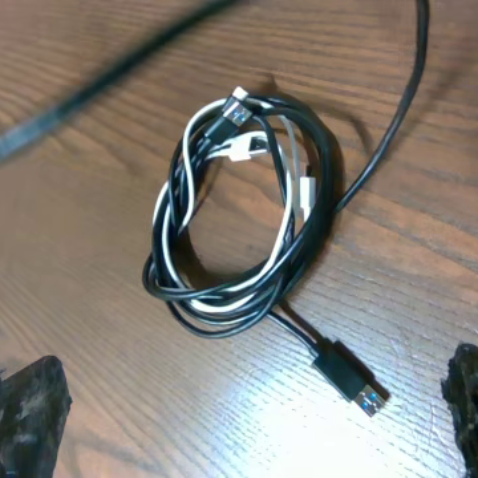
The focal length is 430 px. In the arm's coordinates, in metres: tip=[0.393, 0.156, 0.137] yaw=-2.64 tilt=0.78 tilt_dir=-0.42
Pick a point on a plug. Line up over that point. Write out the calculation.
Plug: pixel (352, 379)
Where the gripper would land: (392, 348)
Offset right in the picture ≈ -0.020 m
Offset up in the picture ≈ -0.016 m
Picture right, in the arm's axes = (cos(yaw), sin(yaw)) = (cos(-2.64), sin(-2.64)) = (-0.877, -0.481)
Picture up, in the arm's axes = (-sin(yaw), cos(yaw)) = (0.481, -0.877)
Move = offset right × picture right + offset up × picture up = -0.020 × (-0.877, -0.481) + (-0.016) × (0.481, -0.877) = (0.010, 0.024) m
Target = tip + move = (0.393, 0.156) + (0.010, 0.024) = (0.403, 0.180) m
Distance to move = √(0.010² + 0.024²) = 0.026 m
Lined up before the move (within 0.02 m)? 0.026 ≥ 0.02, so no
